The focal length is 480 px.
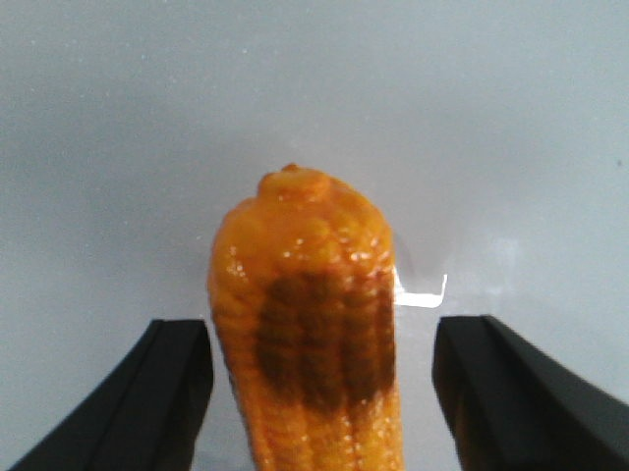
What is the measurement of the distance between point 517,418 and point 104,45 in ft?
0.414

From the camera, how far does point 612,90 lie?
0.417ft

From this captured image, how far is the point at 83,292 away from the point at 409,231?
99mm

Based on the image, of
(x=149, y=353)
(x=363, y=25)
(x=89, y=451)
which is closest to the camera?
(x=89, y=451)

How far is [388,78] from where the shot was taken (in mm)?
127

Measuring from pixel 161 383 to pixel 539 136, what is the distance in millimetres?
111

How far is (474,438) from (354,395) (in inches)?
1.02

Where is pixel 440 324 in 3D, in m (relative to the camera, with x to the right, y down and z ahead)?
(0.029, 0.023, 0.109)

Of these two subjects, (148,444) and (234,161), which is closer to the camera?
(148,444)

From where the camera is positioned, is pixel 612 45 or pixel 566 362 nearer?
pixel 612 45

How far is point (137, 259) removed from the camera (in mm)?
144

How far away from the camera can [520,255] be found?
0.141m

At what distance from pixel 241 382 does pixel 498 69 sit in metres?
0.100

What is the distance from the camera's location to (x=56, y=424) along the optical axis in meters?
0.162

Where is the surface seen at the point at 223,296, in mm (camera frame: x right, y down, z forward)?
(-18, 15, 98)

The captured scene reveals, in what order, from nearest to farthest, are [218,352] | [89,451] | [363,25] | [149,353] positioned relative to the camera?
[89,451]
[149,353]
[363,25]
[218,352]

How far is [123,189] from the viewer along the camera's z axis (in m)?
0.138

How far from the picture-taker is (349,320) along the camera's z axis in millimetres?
98

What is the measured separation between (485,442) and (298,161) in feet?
0.267

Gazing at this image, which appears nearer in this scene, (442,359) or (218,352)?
(442,359)

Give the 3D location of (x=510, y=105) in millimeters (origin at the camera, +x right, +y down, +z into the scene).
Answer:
(52, -31, 128)

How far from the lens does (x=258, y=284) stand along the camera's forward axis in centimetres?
9.5

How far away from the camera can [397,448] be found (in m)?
0.117
